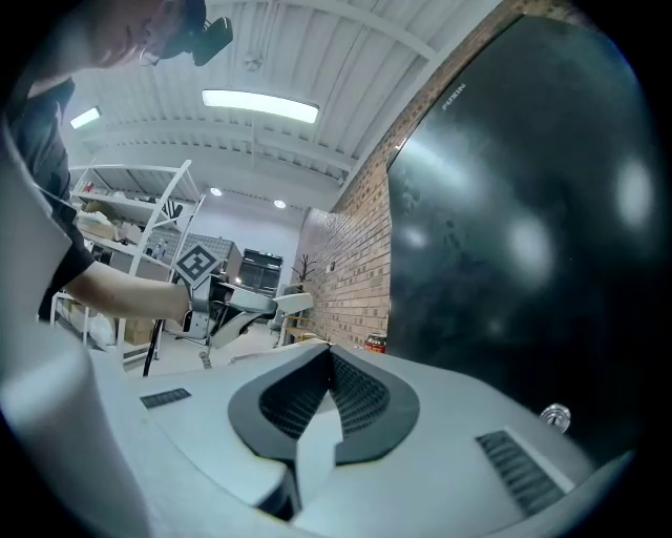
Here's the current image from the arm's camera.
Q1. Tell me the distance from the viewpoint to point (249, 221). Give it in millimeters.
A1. 5136 millimeters

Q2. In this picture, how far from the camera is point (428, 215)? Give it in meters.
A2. 0.178 meters

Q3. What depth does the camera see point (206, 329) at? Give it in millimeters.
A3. 204 millimeters

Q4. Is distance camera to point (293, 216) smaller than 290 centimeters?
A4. No

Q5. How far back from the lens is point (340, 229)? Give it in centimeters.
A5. 179.4 centimeters

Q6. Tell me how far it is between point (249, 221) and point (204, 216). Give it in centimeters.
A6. 173.3 centimeters

